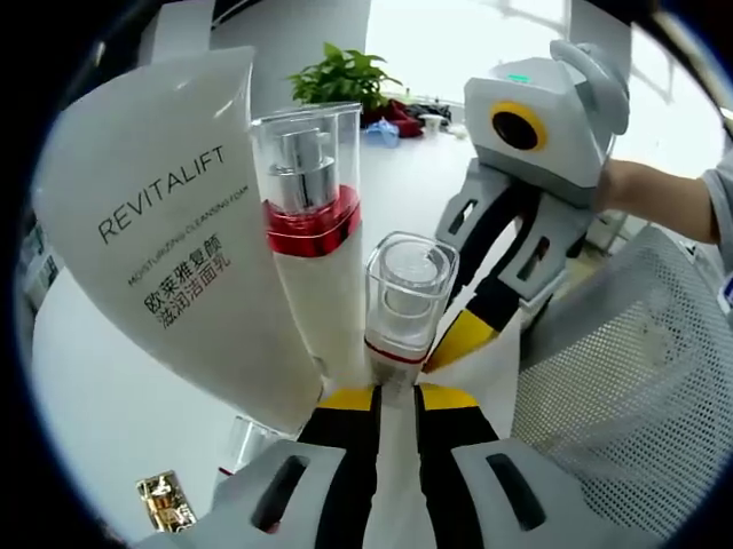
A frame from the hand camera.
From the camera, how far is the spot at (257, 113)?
75.7 inches

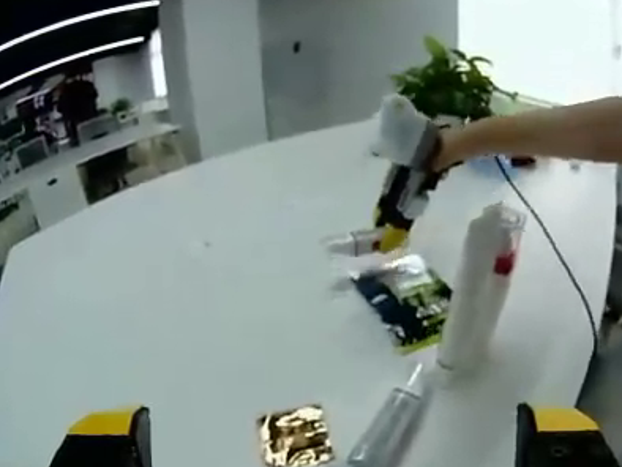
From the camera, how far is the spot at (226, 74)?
99.1 inches

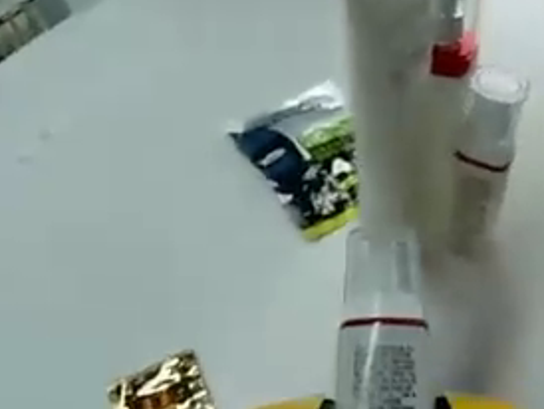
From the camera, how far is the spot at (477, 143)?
7.1 inches

